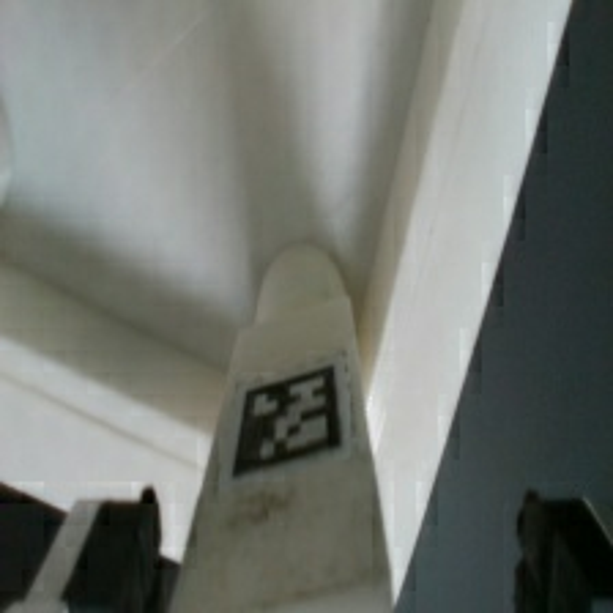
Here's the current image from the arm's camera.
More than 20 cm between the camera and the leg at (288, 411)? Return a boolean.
false
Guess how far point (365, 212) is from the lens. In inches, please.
about 5.8 in
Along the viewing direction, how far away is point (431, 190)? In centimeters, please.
about 11.9 cm
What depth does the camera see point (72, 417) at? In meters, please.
about 0.128 m
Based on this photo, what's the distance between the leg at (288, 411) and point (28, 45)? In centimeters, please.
about 10.9 cm
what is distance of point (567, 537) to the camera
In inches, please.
about 2.9 in
